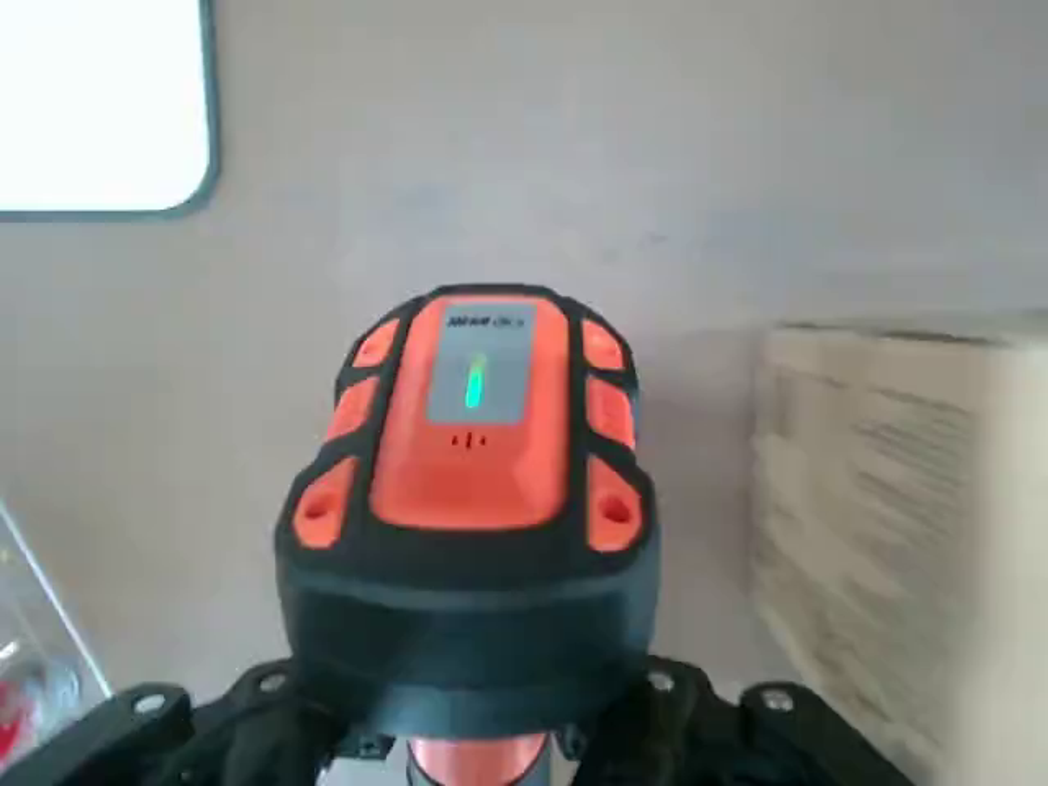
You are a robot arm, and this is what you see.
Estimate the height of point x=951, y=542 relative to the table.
About 20.6 cm.

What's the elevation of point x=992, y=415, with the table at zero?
About 21.9 cm.

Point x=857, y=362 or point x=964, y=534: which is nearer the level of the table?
Point x=857, y=362.

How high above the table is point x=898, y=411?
About 16.6 cm.

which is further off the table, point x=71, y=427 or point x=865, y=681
Point x=865, y=681.

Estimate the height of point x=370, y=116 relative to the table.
About 0.0 cm.

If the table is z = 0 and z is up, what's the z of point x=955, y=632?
About 21.2 cm.

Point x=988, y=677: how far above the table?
About 22.7 cm.

